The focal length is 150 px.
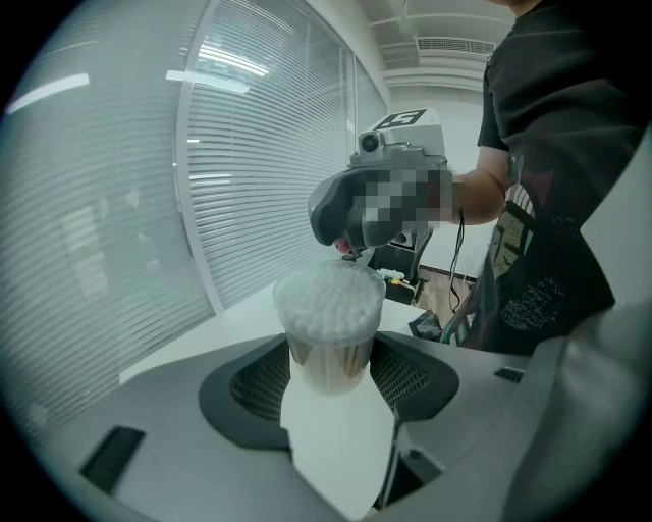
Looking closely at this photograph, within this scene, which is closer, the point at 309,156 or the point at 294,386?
the point at 294,386

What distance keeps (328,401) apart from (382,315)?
0.327 meters

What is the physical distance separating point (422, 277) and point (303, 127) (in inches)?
45.62

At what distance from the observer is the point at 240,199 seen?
0.476m

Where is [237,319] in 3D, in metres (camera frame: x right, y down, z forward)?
(-0.317, 0.214, 0.484)

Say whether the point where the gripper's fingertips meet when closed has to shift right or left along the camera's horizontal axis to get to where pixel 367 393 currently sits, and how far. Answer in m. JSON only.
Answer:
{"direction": "right", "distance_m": 0.084}

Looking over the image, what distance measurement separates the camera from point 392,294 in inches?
46.41

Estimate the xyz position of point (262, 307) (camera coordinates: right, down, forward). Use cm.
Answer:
(-24.9, 18.4, 55.5)

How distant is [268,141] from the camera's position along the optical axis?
1.579ft

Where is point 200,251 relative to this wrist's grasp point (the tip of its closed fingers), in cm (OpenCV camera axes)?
(-38.5, -7.8, 27.3)

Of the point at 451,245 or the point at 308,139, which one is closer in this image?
the point at 308,139

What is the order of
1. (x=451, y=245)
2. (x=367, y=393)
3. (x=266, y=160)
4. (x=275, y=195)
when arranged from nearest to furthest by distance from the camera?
(x=367, y=393) → (x=266, y=160) → (x=275, y=195) → (x=451, y=245)

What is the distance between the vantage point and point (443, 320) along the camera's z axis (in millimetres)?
1413

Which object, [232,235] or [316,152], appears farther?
[316,152]

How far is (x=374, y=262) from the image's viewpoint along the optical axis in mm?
1570

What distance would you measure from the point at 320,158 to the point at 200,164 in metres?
0.594

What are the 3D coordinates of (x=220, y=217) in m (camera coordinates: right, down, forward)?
(-0.344, -0.136, 0.432)

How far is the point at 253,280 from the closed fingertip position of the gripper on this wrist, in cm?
59.0

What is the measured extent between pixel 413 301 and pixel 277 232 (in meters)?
1.104

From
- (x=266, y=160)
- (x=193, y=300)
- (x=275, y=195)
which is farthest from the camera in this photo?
(x=275, y=195)

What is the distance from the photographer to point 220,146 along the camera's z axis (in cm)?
35.4

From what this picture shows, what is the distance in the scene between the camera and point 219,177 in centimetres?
39.0

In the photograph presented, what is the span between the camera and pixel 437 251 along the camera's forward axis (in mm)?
2125

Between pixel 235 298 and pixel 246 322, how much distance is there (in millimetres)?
126

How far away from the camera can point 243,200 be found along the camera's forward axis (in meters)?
0.486

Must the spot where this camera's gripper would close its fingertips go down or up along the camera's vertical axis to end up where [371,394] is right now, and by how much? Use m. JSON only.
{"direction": "down", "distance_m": 0.254}

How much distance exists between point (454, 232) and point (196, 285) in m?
2.749
